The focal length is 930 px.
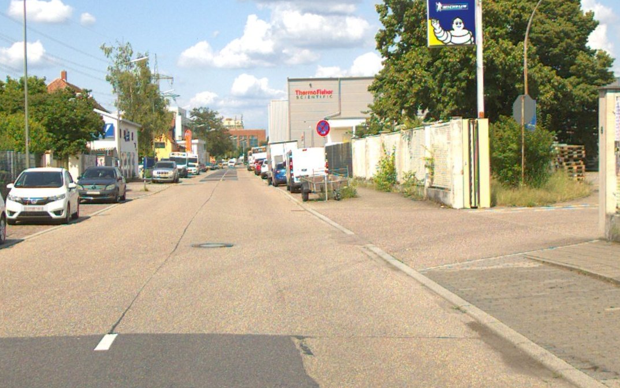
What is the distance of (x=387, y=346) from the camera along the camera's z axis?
316 inches

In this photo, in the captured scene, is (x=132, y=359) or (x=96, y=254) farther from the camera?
(x=96, y=254)

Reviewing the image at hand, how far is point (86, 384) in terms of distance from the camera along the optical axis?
21.3 ft

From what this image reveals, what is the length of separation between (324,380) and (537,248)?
928 centimetres

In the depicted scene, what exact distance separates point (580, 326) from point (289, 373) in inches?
128

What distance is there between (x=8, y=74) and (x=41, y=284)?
4814 cm

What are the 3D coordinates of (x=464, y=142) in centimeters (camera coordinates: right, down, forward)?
(448, -143, 2734)

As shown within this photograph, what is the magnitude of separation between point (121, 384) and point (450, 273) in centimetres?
704

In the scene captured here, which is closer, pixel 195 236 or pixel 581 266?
pixel 581 266

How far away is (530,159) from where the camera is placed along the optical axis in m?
31.3

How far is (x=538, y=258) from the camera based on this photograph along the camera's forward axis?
546 inches

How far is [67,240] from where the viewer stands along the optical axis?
19332mm

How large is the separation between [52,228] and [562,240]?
514 inches

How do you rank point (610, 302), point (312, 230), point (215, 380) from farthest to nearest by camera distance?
point (312, 230), point (610, 302), point (215, 380)

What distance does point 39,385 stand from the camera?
21.4 feet

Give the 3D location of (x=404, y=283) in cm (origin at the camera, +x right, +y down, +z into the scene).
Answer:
(119, 108, 1198)

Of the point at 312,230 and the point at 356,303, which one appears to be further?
the point at 312,230

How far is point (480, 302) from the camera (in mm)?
10242

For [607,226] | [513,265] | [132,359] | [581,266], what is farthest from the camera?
[607,226]

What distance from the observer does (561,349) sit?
784 centimetres

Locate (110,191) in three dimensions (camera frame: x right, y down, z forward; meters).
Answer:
(-7.98, -0.10, 37.00)

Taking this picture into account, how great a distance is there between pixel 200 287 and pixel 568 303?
4344 millimetres

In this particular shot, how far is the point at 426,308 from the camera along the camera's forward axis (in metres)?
10.1
